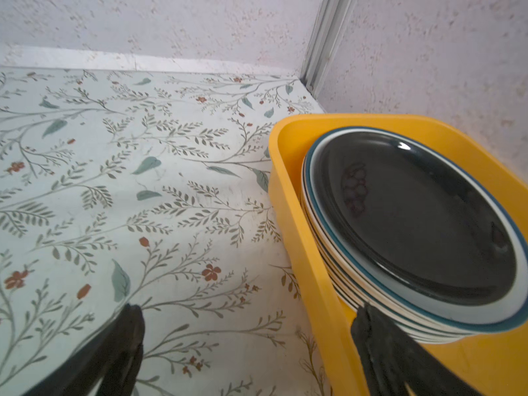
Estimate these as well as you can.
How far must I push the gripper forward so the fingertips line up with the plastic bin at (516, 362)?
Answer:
3.9 cm
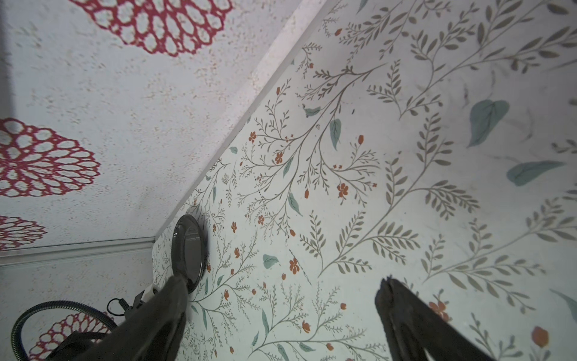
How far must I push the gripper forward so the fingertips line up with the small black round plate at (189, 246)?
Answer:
28.0 cm
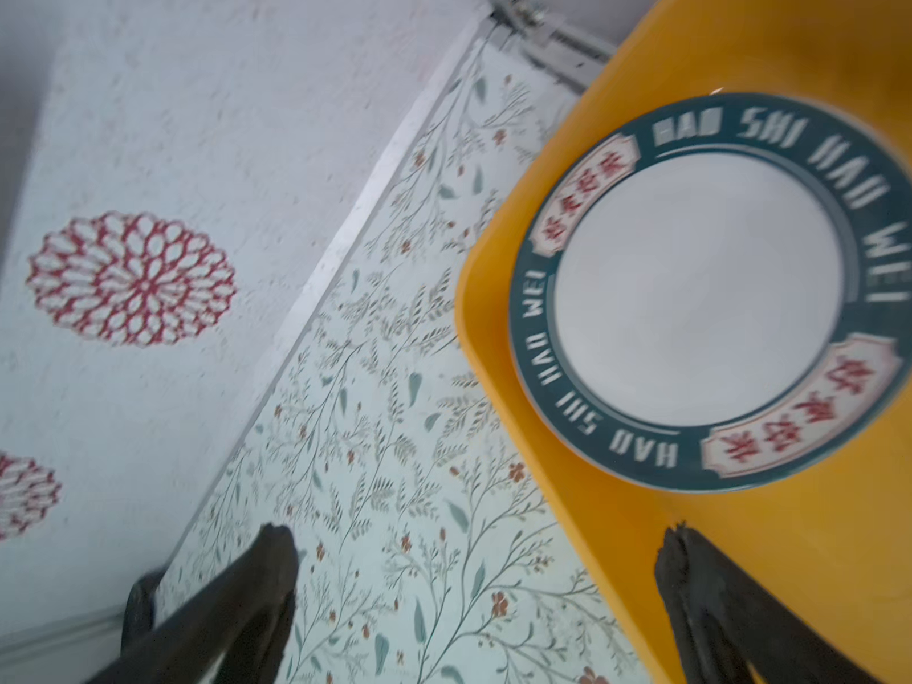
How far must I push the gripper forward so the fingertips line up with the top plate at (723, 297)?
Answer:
11.6 cm
